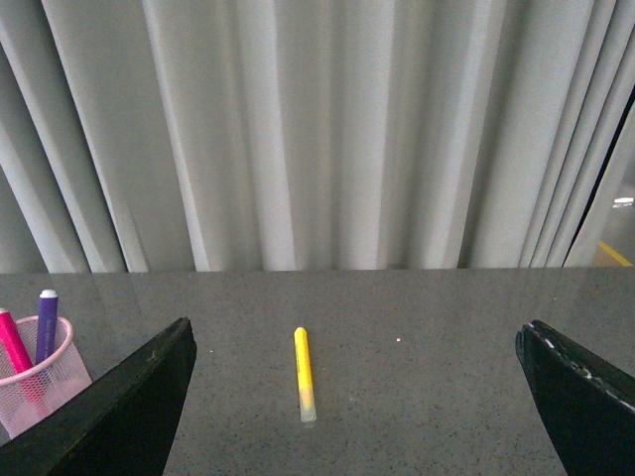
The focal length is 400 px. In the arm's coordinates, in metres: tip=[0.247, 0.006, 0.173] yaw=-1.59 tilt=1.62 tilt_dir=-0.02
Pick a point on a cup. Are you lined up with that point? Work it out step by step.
Cup: pixel (39, 382)
Going straight down, the gripper lands: below the image
Error right in the image ≈ -0.267 m
Error up in the image ≈ 0.177 m
Image right, in the arm's axes = (cos(yaw), sin(yaw)) = (cos(-1.59), sin(-1.59)) = (-0.019, -1.000)
Image up, in the arm's axes = (-sin(yaw), cos(yaw)) = (1.000, -0.019)
Move = error right × image right + error up × image up = -0.267 × (-0.019, -1.000) + 0.177 × (1.000, -0.019) = (0.182, 0.264) m
New position = tip + move = (0.247, 0.006) + (0.182, 0.264) = (0.429, 0.270) m
Length of the move = √(0.182² + 0.264²) = 0.321 m
Lined up (within 0.02 m)? 0.321 ≥ 0.02, so no
